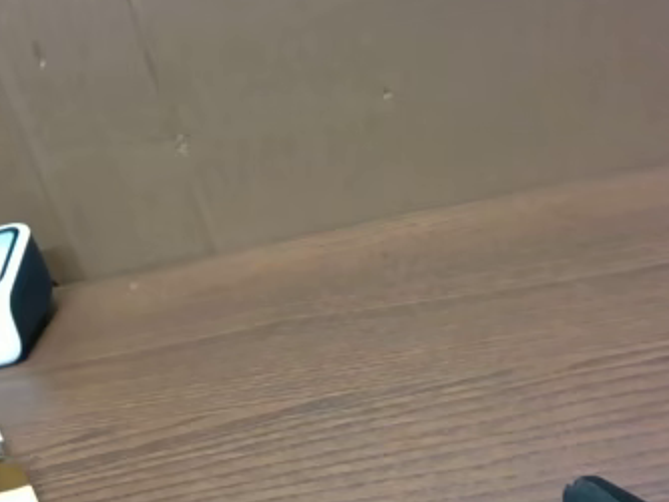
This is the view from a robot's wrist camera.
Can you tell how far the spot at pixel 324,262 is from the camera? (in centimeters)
I'd say 57.8 cm.

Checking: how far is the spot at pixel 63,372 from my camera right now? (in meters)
It's about 0.501 m away.

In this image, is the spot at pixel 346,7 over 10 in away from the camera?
yep

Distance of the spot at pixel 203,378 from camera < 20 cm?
nope

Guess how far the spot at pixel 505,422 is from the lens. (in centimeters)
Close to 36.0 cm.

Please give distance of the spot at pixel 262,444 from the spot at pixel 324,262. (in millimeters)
227 mm

